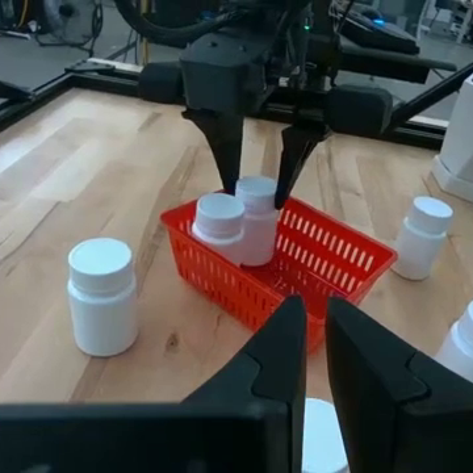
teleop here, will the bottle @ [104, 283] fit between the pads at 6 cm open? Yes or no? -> Yes.
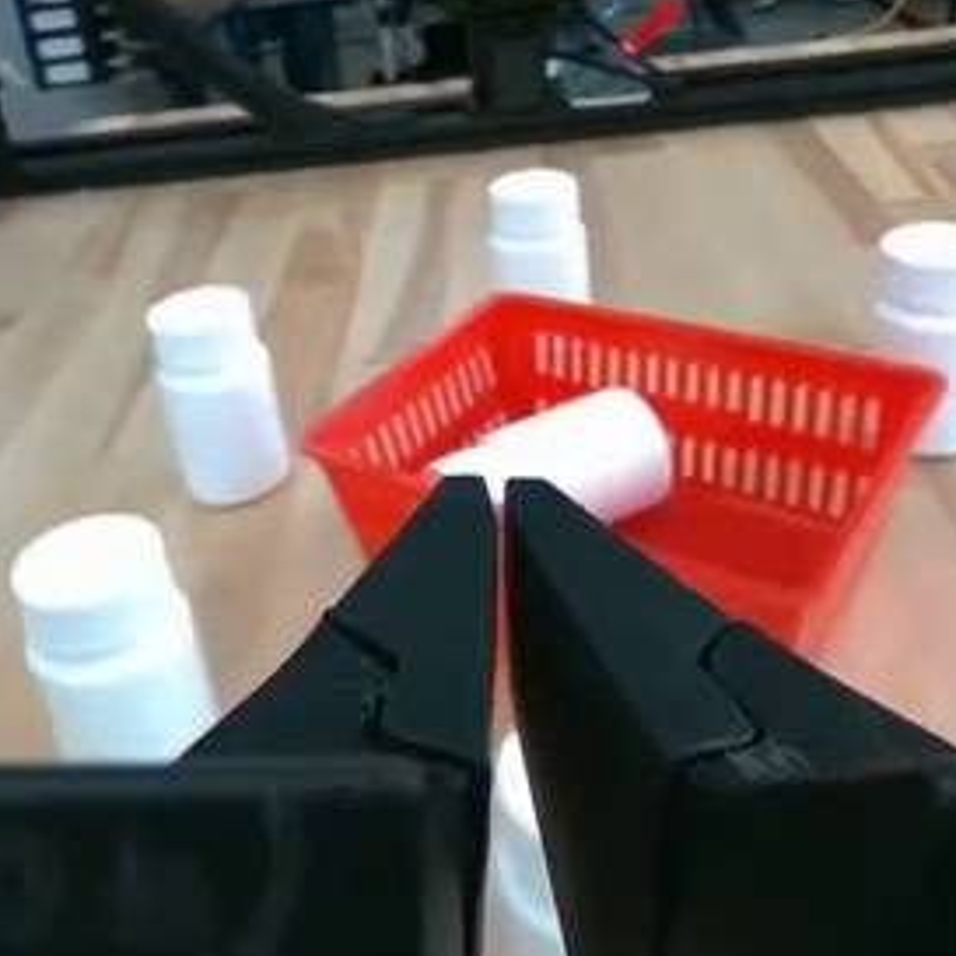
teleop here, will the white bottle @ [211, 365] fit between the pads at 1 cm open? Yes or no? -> No.
